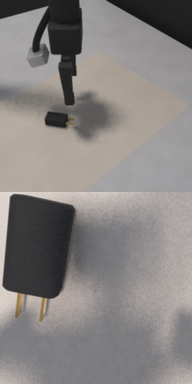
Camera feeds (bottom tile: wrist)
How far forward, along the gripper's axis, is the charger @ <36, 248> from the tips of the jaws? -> About 1.9 inches.
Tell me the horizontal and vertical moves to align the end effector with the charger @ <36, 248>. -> Left 1.3 inches, then up 1.4 inches.
